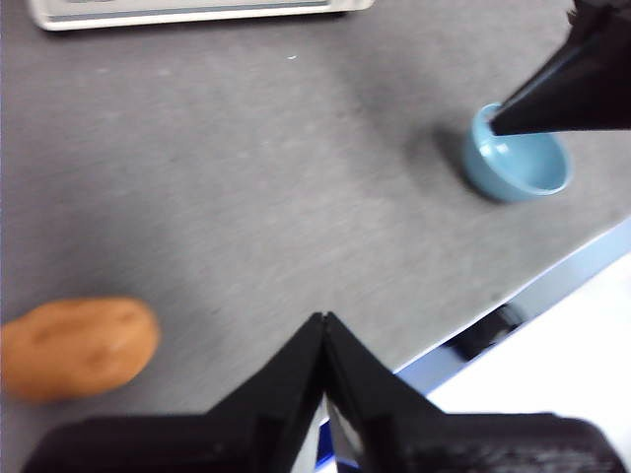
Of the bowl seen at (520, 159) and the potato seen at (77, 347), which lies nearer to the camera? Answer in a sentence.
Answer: The bowl seen at (520, 159) and the potato seen at (77, 347) differ in depth, and the closer of them is the potato.
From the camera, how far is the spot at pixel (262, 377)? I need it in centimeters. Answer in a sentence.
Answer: The camera sees the spot at pixel (262, 377) at a depth of 9.2 centimeters.
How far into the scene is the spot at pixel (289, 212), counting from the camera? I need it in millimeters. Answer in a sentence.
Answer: The spot at pixel (289, 212) has a depth from the camera of 412 millimeters.
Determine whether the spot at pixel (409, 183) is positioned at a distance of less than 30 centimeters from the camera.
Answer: No.
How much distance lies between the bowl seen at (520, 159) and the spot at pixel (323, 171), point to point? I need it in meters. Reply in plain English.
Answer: Straight-line distance, the bowl seen at (520, 159) to the spot at pixel (323, 171): 0.247 meters.
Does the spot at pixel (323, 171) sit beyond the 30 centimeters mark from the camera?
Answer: Yes.
